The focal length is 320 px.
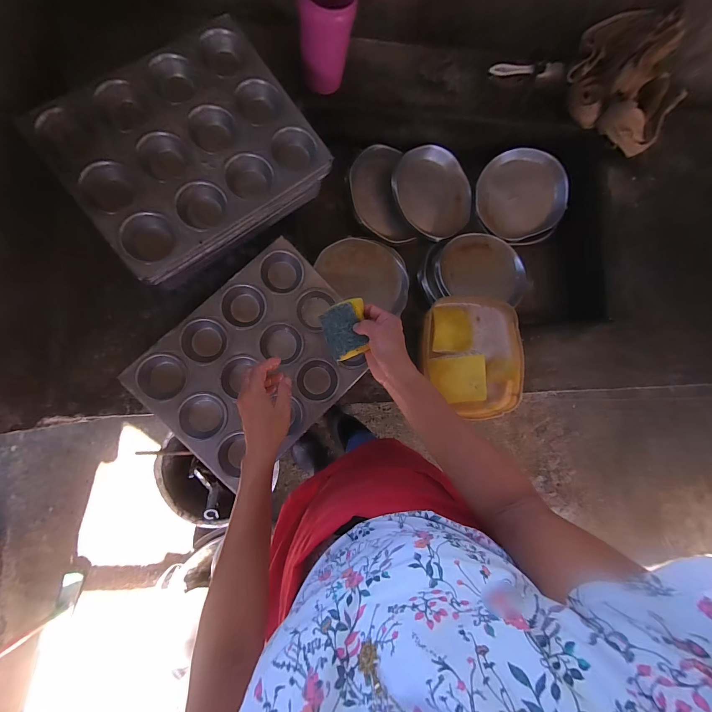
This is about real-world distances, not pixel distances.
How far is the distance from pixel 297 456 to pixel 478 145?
112.8 cm

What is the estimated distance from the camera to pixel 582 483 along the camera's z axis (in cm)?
145.8

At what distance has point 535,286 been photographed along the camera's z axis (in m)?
0.832

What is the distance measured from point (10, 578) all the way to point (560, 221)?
2.104m

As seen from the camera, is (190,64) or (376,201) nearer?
(190,64)

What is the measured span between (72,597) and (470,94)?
6.196 feet

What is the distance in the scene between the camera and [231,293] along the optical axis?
1.666ft

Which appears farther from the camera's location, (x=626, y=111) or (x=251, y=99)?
(x=626, y=111)

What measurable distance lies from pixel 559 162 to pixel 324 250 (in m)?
0.558

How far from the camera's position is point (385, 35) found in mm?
599

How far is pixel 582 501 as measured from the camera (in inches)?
56.64

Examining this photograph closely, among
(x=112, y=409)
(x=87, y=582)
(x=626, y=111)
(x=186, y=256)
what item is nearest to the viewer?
(x=186, y=256)

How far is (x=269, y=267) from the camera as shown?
52.4 centimetres

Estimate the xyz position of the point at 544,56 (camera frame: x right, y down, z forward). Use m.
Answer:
(0.391, -0.622, 0.656)

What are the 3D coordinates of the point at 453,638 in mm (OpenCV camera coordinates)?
(54, 157, 176)

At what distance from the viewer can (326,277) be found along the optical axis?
0.646 metres

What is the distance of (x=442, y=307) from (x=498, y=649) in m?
0.457

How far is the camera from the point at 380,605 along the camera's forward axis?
0.208 m

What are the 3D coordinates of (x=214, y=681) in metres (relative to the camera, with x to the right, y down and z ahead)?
(-0.132, 0.304, 0.295)

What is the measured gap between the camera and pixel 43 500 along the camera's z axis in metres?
1.173

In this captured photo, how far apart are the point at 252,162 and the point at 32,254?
336mm

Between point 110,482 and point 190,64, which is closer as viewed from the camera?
point 190,64

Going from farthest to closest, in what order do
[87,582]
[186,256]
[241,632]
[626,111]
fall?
[87,582] > [626,111] > [186,256] > [241,632]
